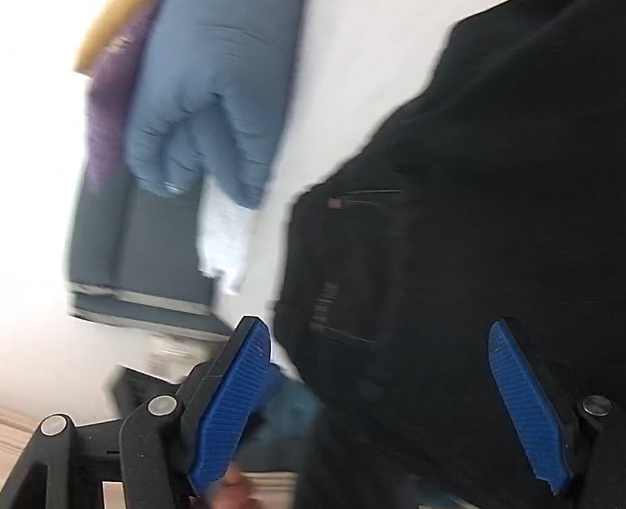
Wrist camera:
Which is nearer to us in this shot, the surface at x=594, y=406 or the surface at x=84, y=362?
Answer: the surface at x=594, y=406
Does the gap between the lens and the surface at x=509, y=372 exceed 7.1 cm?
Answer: yes
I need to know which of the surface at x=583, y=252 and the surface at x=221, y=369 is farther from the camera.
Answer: the surface at x=583, y=252
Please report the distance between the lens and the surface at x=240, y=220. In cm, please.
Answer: approx. 116.3 cm
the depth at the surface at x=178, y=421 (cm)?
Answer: approx. 7.6 cm
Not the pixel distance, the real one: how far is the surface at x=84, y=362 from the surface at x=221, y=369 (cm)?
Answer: approx. 228.7 cm
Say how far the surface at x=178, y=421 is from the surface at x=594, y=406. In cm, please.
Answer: approx. 8.9 cm
